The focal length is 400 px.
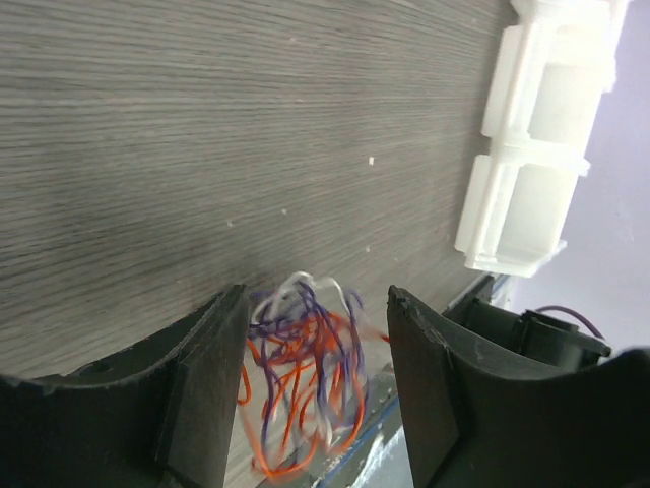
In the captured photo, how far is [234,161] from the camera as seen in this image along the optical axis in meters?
0.166

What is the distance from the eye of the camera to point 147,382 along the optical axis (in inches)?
2.48

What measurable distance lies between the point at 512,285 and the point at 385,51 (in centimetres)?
65.0

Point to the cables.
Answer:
(305, 376)

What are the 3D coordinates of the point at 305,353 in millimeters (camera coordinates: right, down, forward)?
(-11, 55, 206)

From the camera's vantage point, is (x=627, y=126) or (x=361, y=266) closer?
(x=361, y=266)

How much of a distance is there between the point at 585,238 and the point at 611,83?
251 mm

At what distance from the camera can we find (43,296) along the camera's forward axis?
0.397 ft

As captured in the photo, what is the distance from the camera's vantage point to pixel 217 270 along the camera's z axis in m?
0.174

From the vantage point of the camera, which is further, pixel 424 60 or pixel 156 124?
pixel 424 60

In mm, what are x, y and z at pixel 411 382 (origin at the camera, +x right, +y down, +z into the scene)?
(23, 37, 108)

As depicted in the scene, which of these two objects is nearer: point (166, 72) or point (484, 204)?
point (166, 72)

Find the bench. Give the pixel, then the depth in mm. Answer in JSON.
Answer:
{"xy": [203, 153], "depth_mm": 153}

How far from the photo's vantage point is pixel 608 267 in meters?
0.665

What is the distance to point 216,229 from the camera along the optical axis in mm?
168

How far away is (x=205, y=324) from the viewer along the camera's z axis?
101 millimetres

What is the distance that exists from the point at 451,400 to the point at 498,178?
338mm

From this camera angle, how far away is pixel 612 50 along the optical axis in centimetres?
44.2

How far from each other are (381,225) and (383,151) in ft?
0.170
